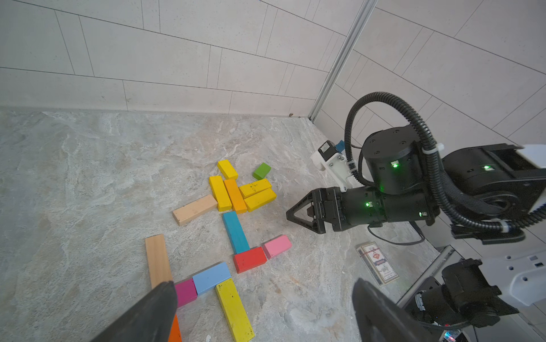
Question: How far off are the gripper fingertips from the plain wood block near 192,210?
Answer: 32.8 centimeters

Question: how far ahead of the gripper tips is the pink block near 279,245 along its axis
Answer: 24.3 centimeters

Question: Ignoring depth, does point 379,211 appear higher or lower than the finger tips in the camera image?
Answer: higher

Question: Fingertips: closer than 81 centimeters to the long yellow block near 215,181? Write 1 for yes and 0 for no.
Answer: 1

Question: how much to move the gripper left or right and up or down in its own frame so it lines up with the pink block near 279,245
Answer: right by 3.1 centimeters / down by 21.4 centimeters

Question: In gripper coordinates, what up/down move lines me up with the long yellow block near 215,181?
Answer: down by 12.3 centimeters

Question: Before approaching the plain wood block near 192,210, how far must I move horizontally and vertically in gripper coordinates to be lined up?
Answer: left by 14.8 centimeters / down by 14.0 centimeters

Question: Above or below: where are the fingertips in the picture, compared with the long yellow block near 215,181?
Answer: below

